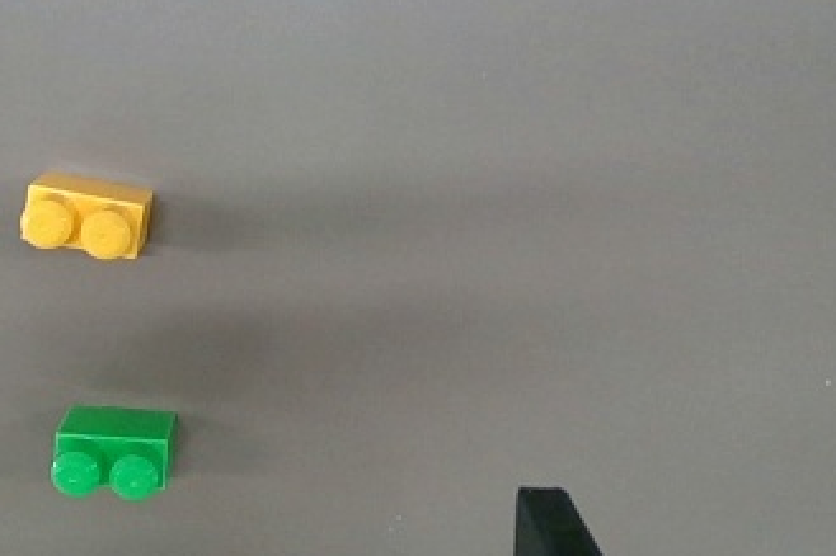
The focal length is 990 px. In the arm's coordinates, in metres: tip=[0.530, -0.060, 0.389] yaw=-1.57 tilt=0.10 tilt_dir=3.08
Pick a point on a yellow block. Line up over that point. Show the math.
Yellow block: pixel (72, 214)
Going straight down, the gripper lands at: (279, 117)
Offset right in the image ≈ -0.110 m
Offset up in the image ≈ -0.043 m
Image right, in the arm's axes = (cos(yaw), sin(yaw)) = (cos(-1.57), sin(-1.57)) = (0.001, -1.000)
Image up, in the arm's axes = (-sin(yaw), cos(yaw)) = (1.000, 0.001)
Move = offset right × image right + offset up × image up = -0.110 × (0.001, -1.000) + (-0.043) × (1.000, 0.001) = (-0.043, 0.110) m
New position = tip + move = (0.530, -0.060) + (-0.043, 0.110) = (0.487, 0.050) m
Length of the move = √((-0.043)² + 0.110²) = 0.118 m
Lined up before the move (within 0.02 m)? 0.118 ≥ 0.02, so no
